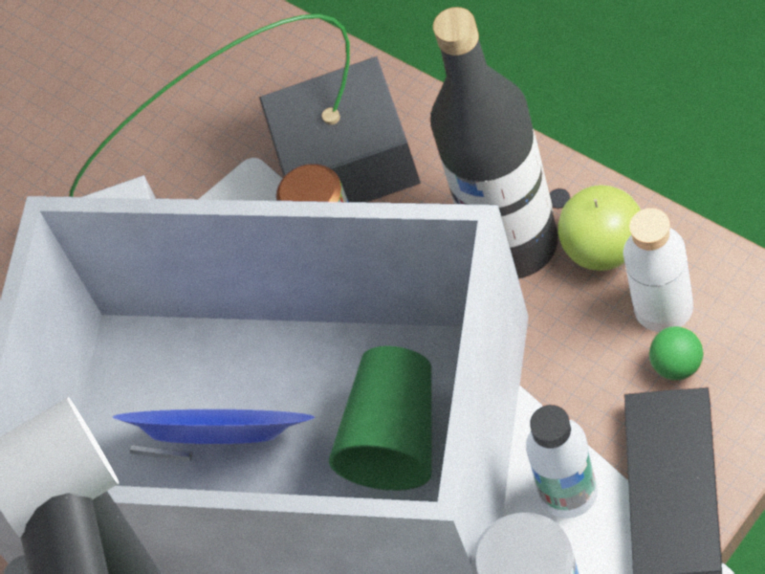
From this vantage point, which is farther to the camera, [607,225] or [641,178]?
[641,178]

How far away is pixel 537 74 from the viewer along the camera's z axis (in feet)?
9.964

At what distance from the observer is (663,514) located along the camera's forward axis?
67.25 inches

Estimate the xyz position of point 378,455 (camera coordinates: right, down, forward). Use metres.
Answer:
(-0.003, 0.134, 1.792)

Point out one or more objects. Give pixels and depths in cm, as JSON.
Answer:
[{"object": "bottle", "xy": [560, 463], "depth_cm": 167.1}, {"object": "coin", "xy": [558, 197], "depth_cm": 189.4}]

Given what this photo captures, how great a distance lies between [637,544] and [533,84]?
141.0 cm

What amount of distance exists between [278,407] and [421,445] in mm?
160

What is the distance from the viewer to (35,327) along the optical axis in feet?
5.843

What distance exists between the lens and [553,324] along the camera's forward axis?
72.27 inches

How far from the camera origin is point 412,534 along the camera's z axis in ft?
5.271

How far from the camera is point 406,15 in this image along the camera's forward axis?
3131mm

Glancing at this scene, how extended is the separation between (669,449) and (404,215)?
0.894ft

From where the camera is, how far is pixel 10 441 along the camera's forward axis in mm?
1268

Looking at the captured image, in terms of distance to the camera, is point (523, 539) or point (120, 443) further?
point (120, 443)

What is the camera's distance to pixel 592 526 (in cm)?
173.8

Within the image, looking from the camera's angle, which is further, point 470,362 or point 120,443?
point 120,443

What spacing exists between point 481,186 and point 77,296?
36.2cm

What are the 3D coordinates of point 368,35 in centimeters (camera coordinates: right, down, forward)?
(-1.9, -34.8, 312.6)
